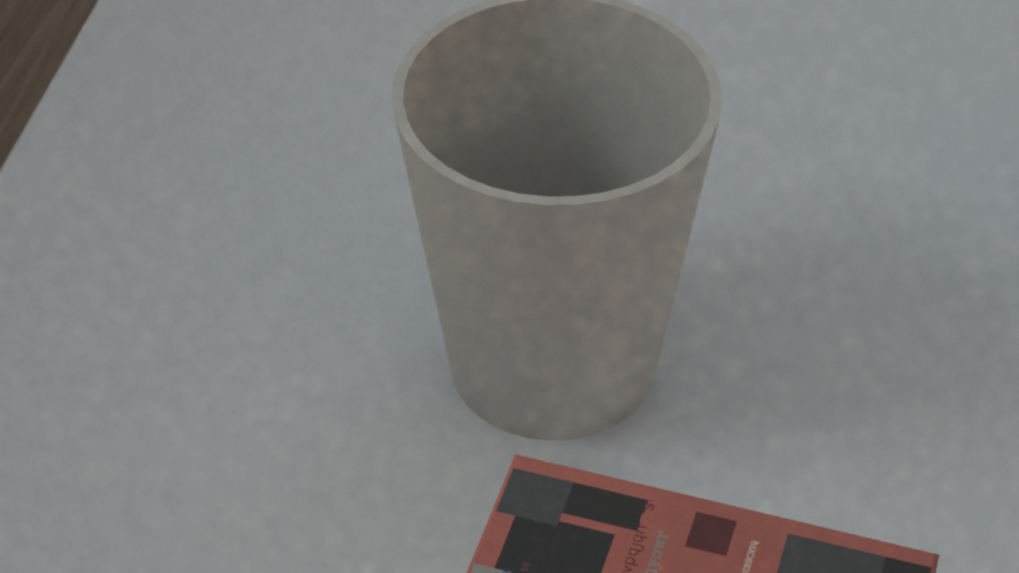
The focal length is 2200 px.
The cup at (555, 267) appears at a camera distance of 55.5 cm.
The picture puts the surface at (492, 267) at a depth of 56.1 cm.
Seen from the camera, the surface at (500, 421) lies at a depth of 61.7 cm.
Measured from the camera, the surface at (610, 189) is 62.7 cm away.
